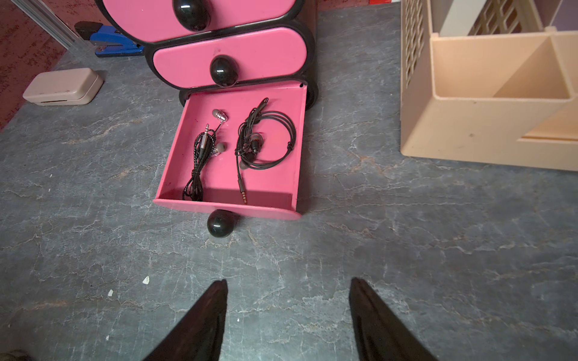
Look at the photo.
Operator: How far ahead, along the approach direction, is the black knob located at (x=191, y=13) from the gripper fingers? Use centimetres.
Robot: 14
Operator: Give the straight-line distance between the bottom drawer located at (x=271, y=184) and the tool tip. Use centimetres.
Robot: 17
Operator: In the wrist-mounted camera's picture, how far above or below the tool's aim does the black knob located at (x=191, y=13) appear? Use centimetres.
Robot: up by 13
Operator: right shift needed to reach the black knob located at (x=191, y=13)? (yes/no)
Robot: No.
